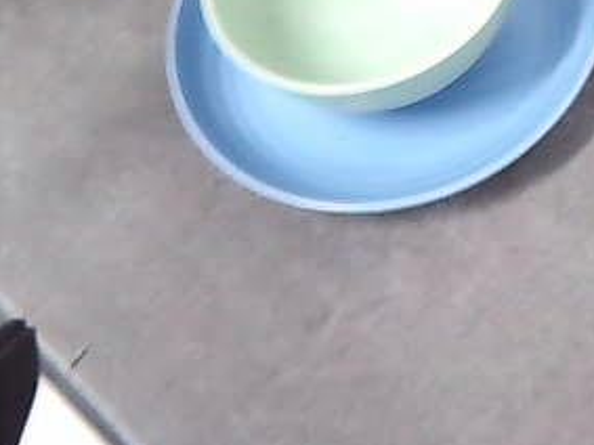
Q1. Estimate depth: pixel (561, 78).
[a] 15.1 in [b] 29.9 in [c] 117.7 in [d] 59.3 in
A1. [a]

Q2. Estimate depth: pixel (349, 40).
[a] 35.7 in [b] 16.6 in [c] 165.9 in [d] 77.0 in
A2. [b]

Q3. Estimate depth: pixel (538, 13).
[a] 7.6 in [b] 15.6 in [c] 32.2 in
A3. [b]

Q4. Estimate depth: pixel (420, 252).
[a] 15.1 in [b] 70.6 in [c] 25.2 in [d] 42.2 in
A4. [a]

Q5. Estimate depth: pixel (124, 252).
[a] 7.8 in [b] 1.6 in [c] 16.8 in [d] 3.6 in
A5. [c]

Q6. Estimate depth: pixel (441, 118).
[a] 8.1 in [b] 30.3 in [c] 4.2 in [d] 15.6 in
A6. [d]

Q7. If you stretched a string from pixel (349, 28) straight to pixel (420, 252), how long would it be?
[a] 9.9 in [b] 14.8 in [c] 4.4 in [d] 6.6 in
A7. [c]

